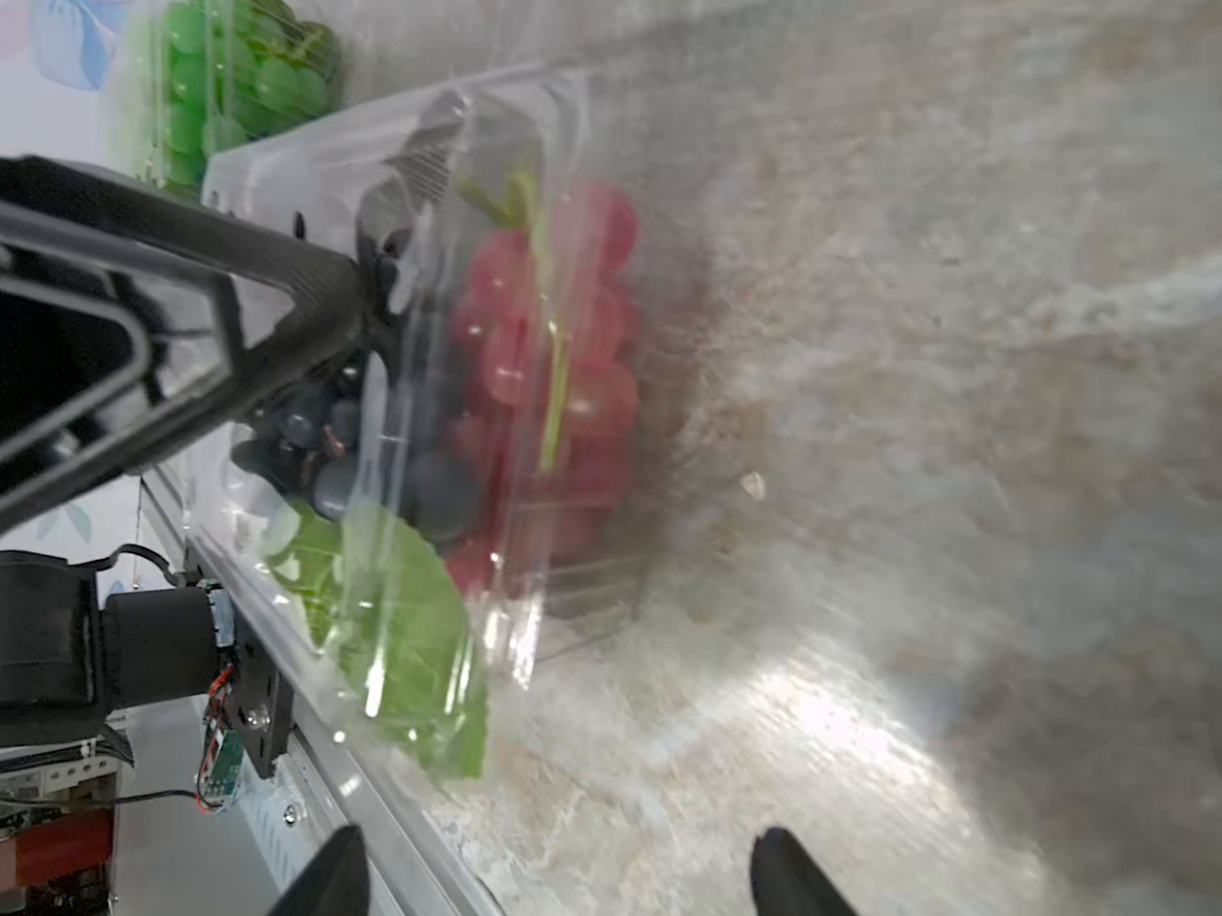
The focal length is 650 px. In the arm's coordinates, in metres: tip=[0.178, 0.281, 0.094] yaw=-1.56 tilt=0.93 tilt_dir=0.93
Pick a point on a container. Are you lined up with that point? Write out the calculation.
Container: pixel (225, 72)
Spot straight below the gripper: (853, 738)
Gap right in the image ≈ -0.260 m
Gap up in the image ≈ 0.239 m
Image right, in the arm's axes = (cos(yaw), sin(yaw)) = (cos(-1.56), sin(-1.56)) = (0.011, -1.000)
Image up, in the arm's axes = (-sin(yaw), cos(yaw)) = (1.000, 0.011)
Move = gap right × image right + gap up × image up = -0.260 × (0.011, -1.000) + 0.239 × (1.000, 0.011) = (0.236, 0.263) m
Goal = tip + move = (0.178, 0.281) + (0.236, 0.263) = (0.414, 0.544) m
Distance to move = √(0.236² + 0.263²) = 0.353 m
Lined up (within 0.02 m)? 0.353 ≥ 0.02, so no
